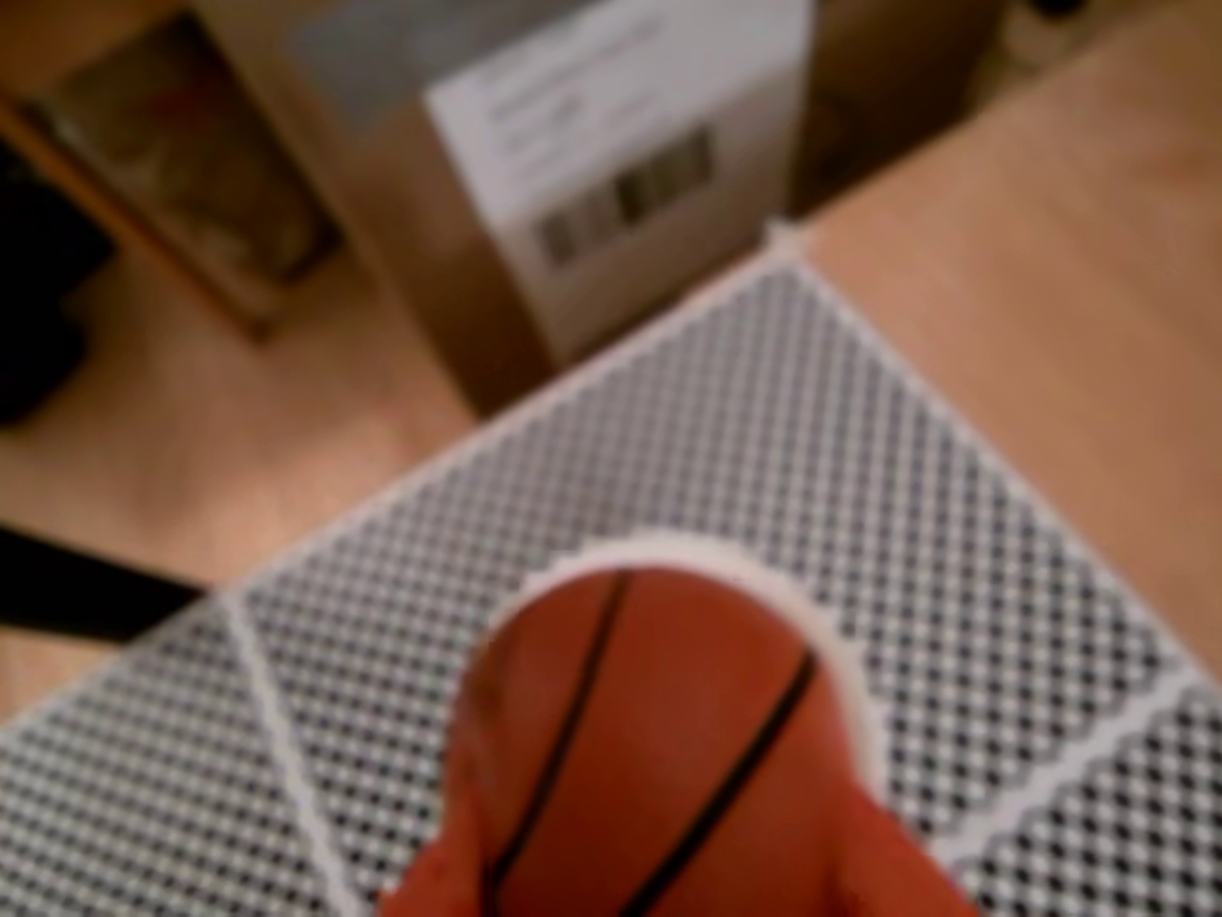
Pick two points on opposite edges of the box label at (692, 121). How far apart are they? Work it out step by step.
Actual size ≈ 22.1 cm
Opposite edges: (487, 229), (805, 62)
Size in pixels = √((805 - 487)² + (229 - 62)²) = 359 px
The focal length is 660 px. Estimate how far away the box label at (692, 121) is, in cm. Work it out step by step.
Distance from the camera = focal length × actual size / size in pixels = 660 × 22.1 / 359 = 40.6 cm
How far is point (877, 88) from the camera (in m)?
0.459
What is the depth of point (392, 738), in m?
0.248
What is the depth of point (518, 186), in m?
0.366
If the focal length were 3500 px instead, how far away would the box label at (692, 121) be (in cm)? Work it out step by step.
Distance from the camera = focal length × actual size / size in pixels = 3500 × 22.1 / 359 = 215.5 cm
